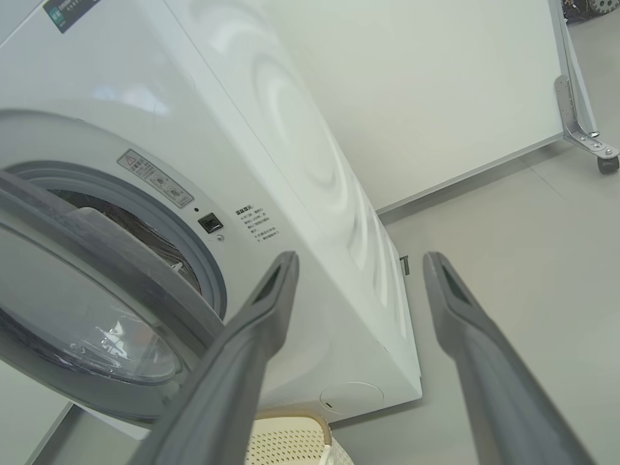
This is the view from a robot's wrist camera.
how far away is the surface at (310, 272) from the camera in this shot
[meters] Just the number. 0.391
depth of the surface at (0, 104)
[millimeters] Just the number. 329
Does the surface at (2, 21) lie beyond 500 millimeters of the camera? No
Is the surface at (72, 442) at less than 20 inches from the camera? No
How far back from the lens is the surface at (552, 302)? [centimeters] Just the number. 54.6
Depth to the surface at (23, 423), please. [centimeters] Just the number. 102.5
